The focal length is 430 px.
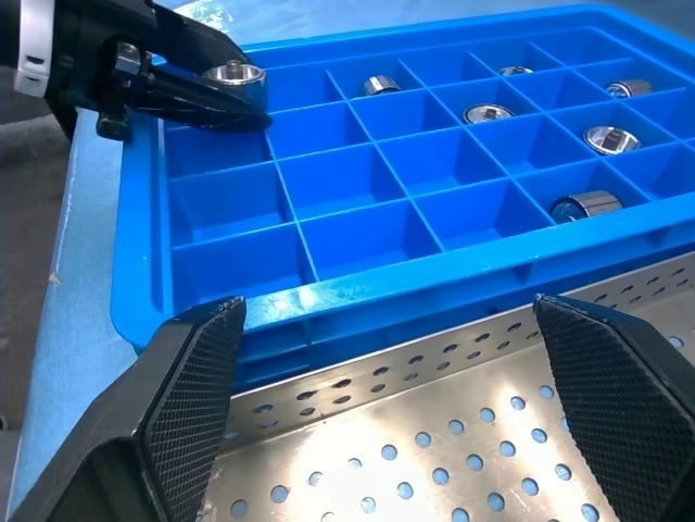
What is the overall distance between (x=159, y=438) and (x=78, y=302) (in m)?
0.194

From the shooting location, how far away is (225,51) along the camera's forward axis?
0.236 meters

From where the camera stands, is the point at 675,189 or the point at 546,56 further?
the point at 546,56

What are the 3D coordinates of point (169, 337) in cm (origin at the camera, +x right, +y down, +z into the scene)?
(-3.0, 1.4, 7.5)

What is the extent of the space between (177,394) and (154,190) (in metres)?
0.138

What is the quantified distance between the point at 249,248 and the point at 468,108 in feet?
0.564

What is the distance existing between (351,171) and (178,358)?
0.180m

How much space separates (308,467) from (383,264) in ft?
0.325

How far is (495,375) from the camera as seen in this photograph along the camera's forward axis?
0.188 m

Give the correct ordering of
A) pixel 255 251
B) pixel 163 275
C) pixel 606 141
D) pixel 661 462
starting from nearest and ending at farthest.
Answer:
pixel 661 462 → pixel 163 275 → pixel 255 251 → pixel 606 141

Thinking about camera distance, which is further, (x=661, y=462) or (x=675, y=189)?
(x=675, y=189)

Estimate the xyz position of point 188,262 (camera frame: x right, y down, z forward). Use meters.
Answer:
(-0.067, 0.002, 0.186)

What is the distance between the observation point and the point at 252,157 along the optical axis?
0.256 m

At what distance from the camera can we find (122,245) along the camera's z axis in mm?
153

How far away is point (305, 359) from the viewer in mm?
163

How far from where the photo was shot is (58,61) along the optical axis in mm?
174

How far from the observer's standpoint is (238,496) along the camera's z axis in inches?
6.17

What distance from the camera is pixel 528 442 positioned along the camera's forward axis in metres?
0.171

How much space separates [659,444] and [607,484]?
1.8 cm

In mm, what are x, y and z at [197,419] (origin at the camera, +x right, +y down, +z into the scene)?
(-25, 27, 73)

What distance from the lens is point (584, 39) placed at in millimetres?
311

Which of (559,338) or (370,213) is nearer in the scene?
(559,338)

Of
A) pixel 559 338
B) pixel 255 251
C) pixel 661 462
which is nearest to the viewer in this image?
pixel 661 462
